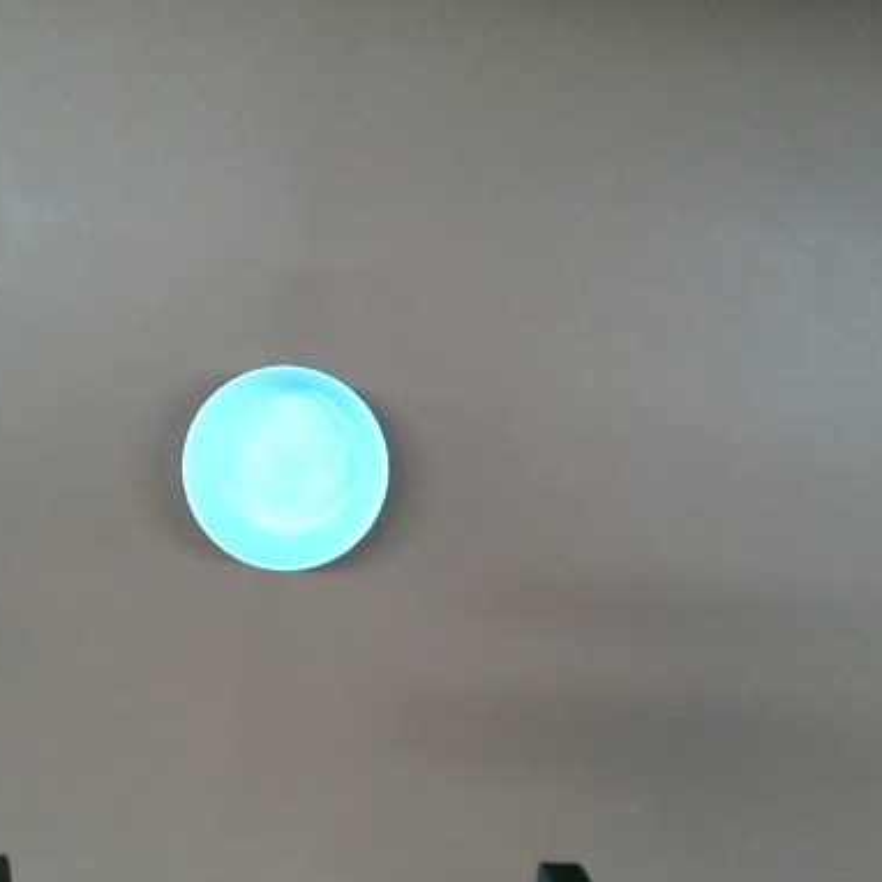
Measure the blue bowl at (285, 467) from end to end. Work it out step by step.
True span ≈ 12.4 cm
Edge pixels: (181, 468), (391, 468)
Span in the image = 391 - 181 = 210 px
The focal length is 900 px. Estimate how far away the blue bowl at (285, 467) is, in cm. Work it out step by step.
Distance = focal length · true span / span in the image = 900 · 12.4 / 210 = 53.1 cm
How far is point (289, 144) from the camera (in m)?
0.52
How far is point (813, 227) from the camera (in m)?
0.53
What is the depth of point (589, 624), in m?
0.58
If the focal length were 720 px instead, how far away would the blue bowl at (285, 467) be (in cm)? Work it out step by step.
Distance = focal length · true span / span in the image = 720 · 12.4 / 210 = 42.5 cm
